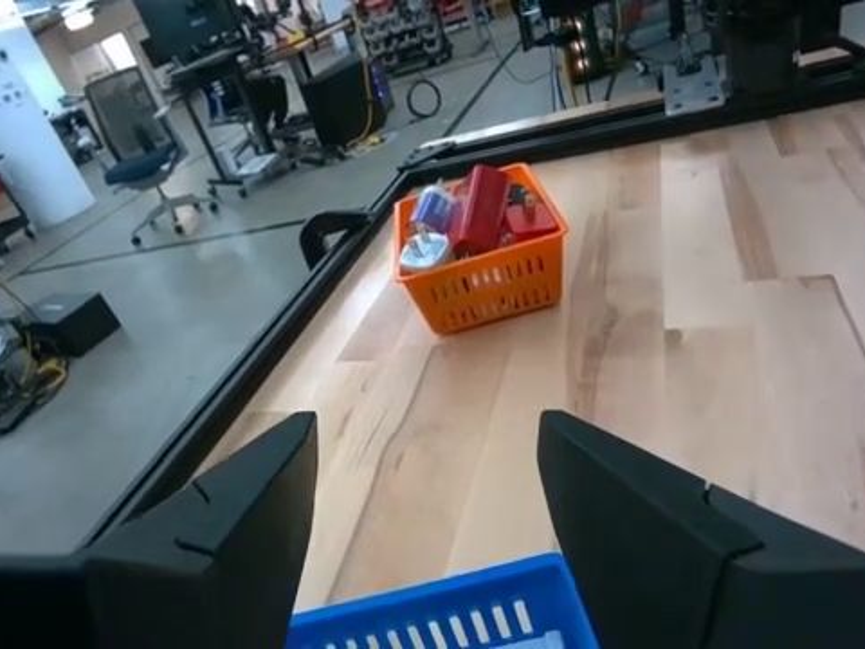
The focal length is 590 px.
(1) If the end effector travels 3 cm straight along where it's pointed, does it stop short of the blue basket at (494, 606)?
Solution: yes
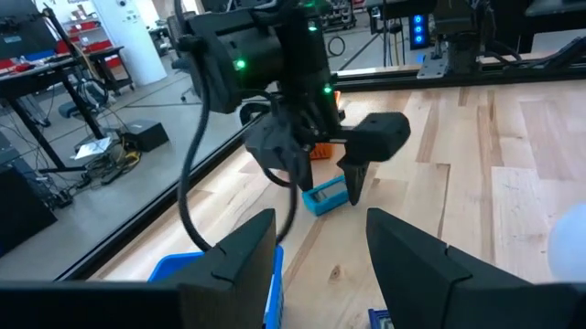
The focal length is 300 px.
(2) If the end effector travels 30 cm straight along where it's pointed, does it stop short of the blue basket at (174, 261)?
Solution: no
